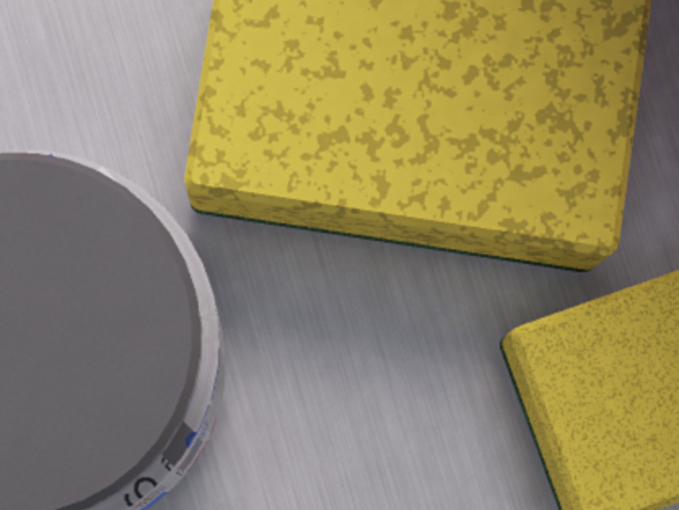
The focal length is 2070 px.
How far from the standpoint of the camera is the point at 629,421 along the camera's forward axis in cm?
52.9

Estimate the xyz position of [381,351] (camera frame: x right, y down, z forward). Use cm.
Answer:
(1.1, 2.6, 55.9)

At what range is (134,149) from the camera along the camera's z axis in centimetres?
56.4

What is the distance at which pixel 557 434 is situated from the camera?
0.53 meters

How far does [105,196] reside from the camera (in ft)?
1.51

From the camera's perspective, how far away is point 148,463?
0.46 meters

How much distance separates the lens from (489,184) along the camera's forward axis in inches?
20.66

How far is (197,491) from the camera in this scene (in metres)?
0.55

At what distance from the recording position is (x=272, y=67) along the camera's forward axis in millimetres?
527

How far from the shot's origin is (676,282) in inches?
21.02
